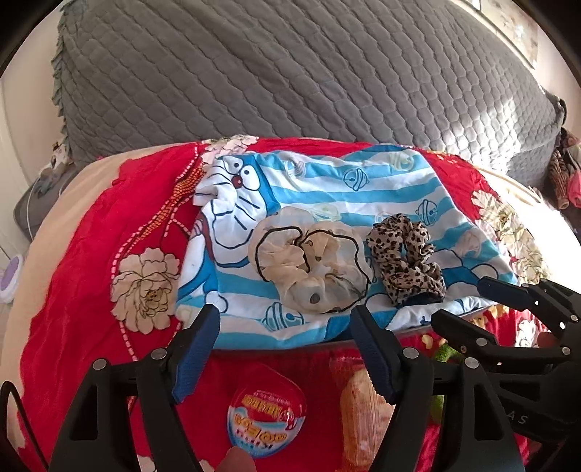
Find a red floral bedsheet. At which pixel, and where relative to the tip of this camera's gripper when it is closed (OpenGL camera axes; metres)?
[102, 254], offset (-0.220, 0.028, -0.069)

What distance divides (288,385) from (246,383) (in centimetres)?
3.0

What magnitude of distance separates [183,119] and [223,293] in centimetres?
43.1

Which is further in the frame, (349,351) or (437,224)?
(437,224)

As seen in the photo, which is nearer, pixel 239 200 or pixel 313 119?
pixel 239 200

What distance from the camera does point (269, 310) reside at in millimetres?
185

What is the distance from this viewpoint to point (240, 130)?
44.8cm

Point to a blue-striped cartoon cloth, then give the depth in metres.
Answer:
[327,189], 0.295 metres

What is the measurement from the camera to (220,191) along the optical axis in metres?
0.216

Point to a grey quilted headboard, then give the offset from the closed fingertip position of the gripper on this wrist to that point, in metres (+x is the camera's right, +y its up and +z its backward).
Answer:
(291, 73), offset (0.008, 0.405, -0.236)

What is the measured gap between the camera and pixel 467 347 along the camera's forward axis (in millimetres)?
89

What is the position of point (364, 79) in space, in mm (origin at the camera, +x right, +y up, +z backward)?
(174, 385, -380)

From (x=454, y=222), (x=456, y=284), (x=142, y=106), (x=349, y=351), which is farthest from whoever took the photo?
(x=142, y=106)

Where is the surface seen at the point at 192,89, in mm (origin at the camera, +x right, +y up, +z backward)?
(-205, 345, -363)

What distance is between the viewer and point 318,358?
16.9 cm

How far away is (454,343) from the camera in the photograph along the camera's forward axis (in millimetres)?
102

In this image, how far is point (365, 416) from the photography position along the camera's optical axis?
4.66 inches

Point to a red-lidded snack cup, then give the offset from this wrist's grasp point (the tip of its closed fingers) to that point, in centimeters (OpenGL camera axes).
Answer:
(267,421), offset (-1.2, -7.4, 2.0)

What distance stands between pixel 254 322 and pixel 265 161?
20.6cm

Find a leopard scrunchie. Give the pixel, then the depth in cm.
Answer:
[405,260], 20.3 cm

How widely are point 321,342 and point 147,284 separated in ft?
0.594

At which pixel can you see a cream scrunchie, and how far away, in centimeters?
(312, 269), 19.0 centimeters

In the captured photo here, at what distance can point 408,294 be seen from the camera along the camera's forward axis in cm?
17.5
